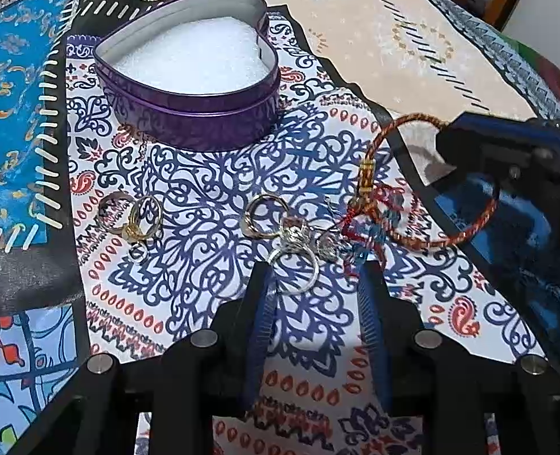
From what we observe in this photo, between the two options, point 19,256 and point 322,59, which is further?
point 322,59

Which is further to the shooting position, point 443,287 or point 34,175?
point 34,175

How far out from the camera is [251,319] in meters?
0.09

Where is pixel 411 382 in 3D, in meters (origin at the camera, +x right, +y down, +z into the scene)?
(0.026, 0.033, 0.066)

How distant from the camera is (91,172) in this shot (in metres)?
0.17

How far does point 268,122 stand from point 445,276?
4.13 inches

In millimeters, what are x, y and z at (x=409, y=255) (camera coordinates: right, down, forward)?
(53, 12, 139)

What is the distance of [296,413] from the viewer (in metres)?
0.10

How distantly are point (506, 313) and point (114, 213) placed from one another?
181 millimetres

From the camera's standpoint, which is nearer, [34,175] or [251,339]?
[251,339]

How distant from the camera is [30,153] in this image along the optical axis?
153 millimetres

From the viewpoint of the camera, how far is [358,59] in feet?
0.72

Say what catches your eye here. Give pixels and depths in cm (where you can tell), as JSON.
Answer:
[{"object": "purple heart-shaped tin", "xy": [203, 117], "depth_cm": 14.1}, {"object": "red-and-gold braided bracelet", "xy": [366, 172]}]

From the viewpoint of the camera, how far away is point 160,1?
22.1cm

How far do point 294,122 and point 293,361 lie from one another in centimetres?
10.9

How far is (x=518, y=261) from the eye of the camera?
12.9cm

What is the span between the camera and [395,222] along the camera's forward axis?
0.478ft
